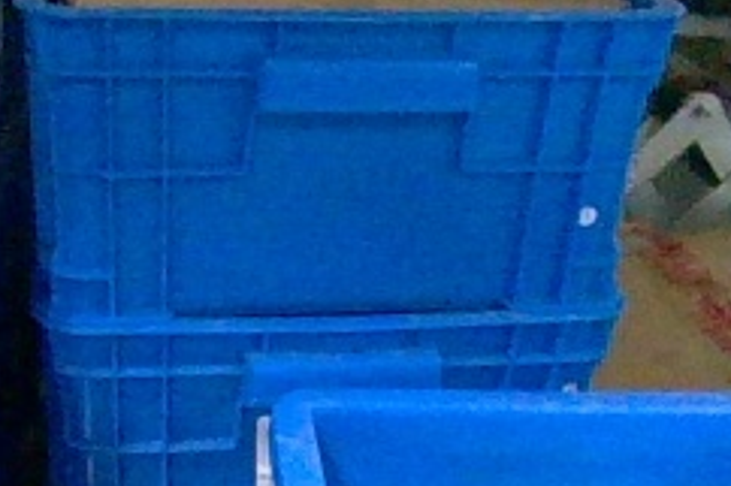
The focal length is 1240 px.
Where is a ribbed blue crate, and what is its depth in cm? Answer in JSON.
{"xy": [243, 161], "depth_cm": 58.9}
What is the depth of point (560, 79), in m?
0.60
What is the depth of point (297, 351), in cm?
63.6
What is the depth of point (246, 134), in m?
0.58
